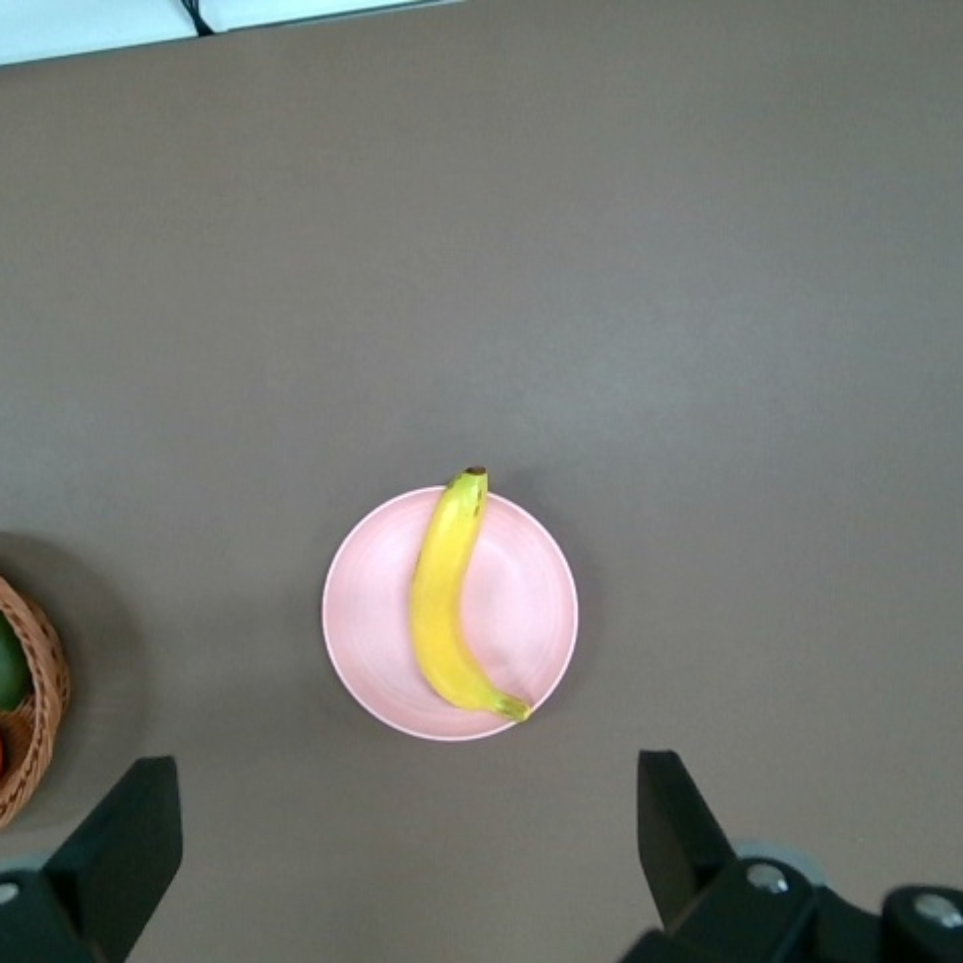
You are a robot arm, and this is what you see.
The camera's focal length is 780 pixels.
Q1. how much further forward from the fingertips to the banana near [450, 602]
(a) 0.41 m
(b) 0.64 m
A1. a

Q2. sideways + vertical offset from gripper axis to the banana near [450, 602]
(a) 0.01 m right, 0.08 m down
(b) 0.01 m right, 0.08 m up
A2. a

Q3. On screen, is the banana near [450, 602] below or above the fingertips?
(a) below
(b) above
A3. b

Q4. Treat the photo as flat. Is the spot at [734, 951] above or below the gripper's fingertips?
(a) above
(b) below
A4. b

